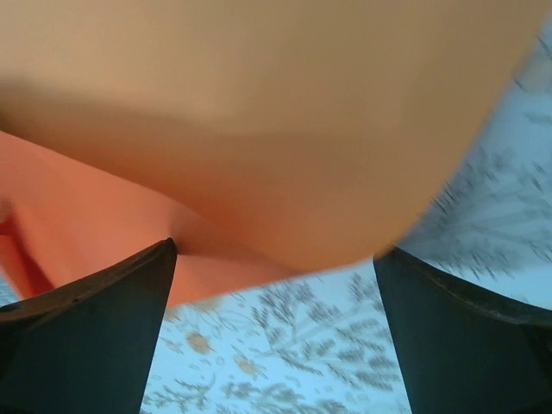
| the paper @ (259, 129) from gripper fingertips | 5 cm |
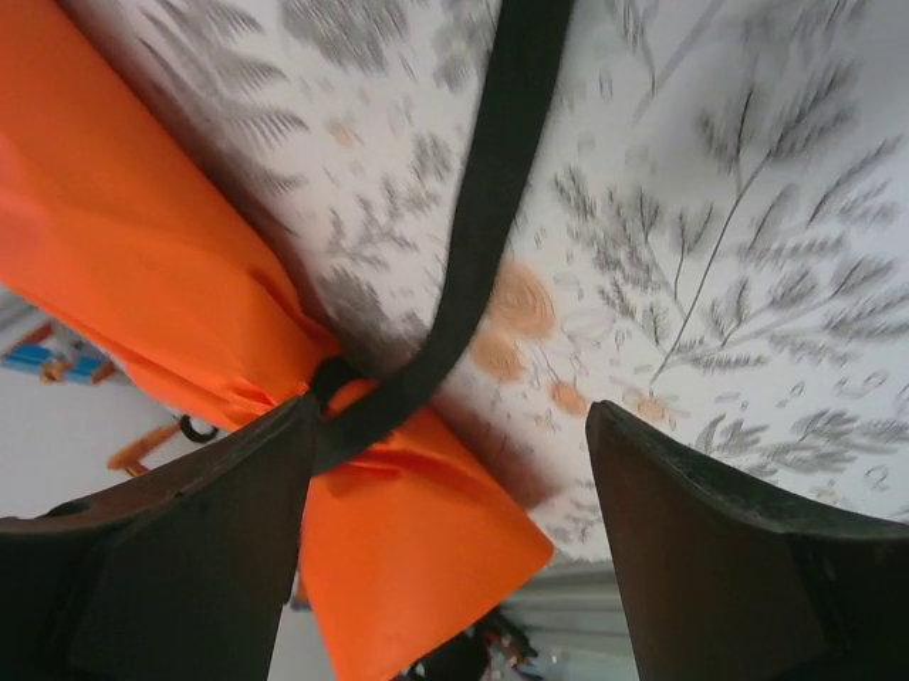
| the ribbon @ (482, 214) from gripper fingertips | 8 cm |
